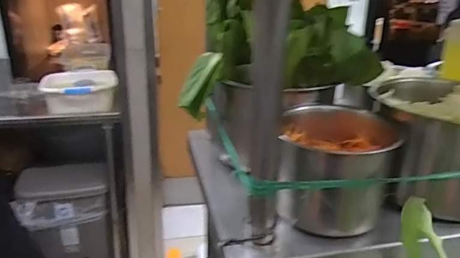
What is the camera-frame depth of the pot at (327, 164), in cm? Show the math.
Edges: (337, 105), (337, 237)
Physical size across the line of sight ≈ 12.8 cm
Size in the image = 237 - 105 = 132 px
Focal length ≈ 410 px
Depth = focal length · physical size / size in the image = 410 · 12.8 / 132 = 39.8 cm
